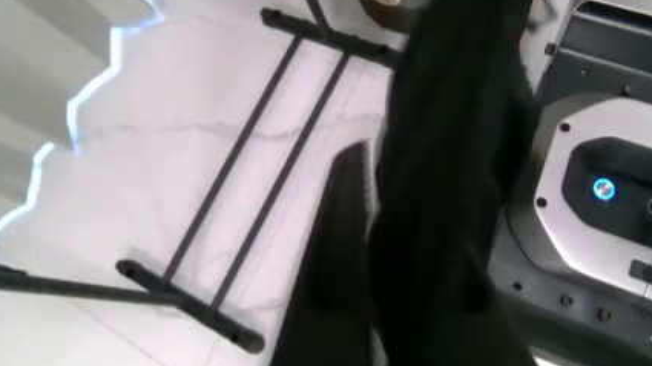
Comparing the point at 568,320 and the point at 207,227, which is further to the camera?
the point at 207,227

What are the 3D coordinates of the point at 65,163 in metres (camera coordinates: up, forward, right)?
(0.052, 1.303, -0.680)

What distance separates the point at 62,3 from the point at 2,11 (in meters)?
0.149

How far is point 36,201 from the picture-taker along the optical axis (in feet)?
4.213

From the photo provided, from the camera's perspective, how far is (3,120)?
112.9 centimetres

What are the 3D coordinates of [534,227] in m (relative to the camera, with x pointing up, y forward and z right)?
(-0.032, 0.352, 0.149)

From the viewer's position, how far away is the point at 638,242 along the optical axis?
35.0 cm

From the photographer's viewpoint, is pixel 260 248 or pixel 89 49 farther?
pixel 89 49

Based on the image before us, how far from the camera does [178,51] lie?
133.5 centimetres

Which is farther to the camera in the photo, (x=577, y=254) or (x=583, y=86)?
(x=583, y=86)

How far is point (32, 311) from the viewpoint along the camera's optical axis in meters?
1.193

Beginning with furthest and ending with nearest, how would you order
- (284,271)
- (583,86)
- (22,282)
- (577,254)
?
(284,271)
(22,282)
(583,86)
(577,254)

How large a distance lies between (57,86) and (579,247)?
128.7cm

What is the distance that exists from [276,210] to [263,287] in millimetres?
172

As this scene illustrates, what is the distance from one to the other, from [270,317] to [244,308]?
6.2 cm

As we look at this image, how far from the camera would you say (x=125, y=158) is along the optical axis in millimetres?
1272

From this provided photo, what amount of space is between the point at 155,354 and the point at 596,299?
38.63 inches

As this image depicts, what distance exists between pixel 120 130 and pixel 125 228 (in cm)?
26.7

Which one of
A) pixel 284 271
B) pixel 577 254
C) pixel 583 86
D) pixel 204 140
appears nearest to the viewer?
pixel 577 254

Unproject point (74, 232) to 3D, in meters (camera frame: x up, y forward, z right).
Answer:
(-0.121, 1.238, -0.621)

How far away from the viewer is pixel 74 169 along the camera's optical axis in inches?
50.93

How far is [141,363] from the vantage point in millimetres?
1098

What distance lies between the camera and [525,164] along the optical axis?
1.227 ft
